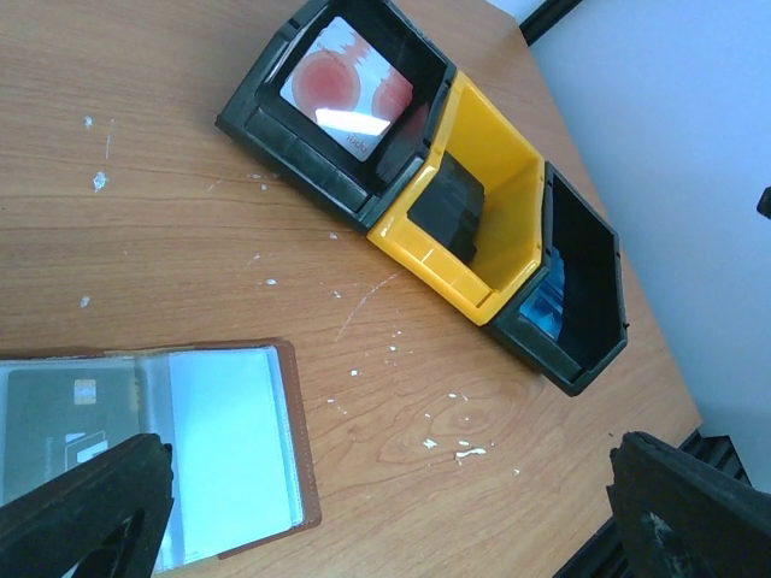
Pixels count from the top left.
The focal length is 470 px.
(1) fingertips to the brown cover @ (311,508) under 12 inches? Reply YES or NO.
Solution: YES
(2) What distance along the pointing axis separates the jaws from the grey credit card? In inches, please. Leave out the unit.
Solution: 3
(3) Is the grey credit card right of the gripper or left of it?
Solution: left
